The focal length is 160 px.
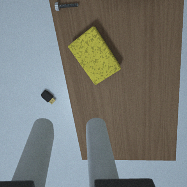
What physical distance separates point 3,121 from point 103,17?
34.5 cm

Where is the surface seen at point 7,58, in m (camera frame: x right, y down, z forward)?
(-0.187, -0.076, 0.333)

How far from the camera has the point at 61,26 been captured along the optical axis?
11.64 inches

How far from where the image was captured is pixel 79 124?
0.372 meters

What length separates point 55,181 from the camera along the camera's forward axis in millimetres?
456

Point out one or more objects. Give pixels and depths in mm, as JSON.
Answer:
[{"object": "plug", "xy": [47, 97], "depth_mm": 345}, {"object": "sponge", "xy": [94, 55], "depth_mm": 280}, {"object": "bolt", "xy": [64, 5], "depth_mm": 274}]

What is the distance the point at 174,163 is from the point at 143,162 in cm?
6.8

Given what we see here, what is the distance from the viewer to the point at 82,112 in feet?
1.178

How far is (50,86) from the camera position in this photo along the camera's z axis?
1.132 feet

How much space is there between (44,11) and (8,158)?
0.409 m

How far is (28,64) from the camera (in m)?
0.332

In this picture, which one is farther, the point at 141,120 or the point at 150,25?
the point at 141,120

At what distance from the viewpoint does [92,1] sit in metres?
0.275

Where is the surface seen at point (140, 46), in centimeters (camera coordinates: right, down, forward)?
(8.4, -8.5, 29.4)

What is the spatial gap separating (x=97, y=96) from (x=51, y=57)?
12.6 centimetres

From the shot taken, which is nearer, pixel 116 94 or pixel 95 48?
pixel 95 48

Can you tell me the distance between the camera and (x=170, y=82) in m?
0.312
